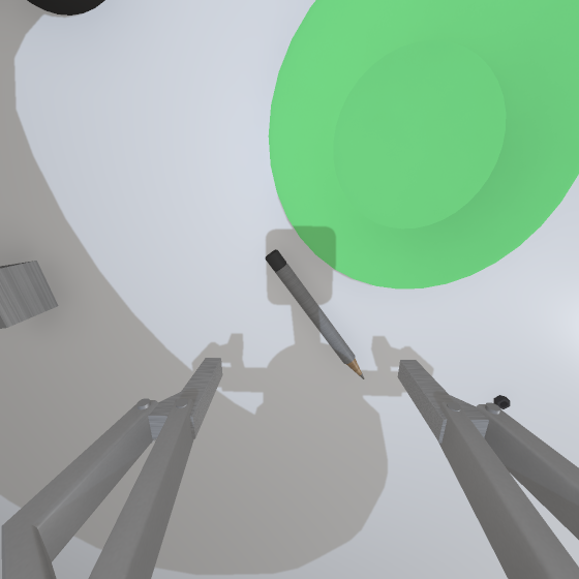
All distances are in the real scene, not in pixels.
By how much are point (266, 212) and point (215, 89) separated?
0.08 m

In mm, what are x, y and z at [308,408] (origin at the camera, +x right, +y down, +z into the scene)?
(17, 108, 233)

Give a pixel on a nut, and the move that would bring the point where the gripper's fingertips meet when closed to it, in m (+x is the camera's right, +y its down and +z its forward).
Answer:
[501, 401], offset (0.164, 0.050, 0.074)

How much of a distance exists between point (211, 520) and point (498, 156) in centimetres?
43.0

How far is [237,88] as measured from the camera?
15.7 cm

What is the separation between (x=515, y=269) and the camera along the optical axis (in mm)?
182

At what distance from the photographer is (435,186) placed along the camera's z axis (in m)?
0.16

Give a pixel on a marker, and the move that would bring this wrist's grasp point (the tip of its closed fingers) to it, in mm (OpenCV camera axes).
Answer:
[312, 309], offset (6, -27, 51)

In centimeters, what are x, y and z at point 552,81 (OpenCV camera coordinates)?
(14.0, -11.1, 13.7)

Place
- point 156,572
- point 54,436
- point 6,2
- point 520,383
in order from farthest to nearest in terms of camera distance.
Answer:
point 156,572
point 54,436
point 520,383
point 6,2

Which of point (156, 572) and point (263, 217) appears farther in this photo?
point (156, 572)

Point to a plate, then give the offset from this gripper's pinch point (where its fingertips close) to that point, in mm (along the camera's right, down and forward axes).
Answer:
(425,132), offset (71, -136, 17)

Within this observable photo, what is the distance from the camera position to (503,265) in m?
0.18

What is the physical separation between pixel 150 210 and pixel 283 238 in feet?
0.32

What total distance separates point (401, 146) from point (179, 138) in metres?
0.14

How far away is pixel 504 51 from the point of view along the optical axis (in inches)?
5.44

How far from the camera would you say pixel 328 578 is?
0.32 metres

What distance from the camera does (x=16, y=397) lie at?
251mm

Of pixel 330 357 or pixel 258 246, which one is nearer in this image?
pixel 258 246

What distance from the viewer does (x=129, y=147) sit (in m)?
0.17
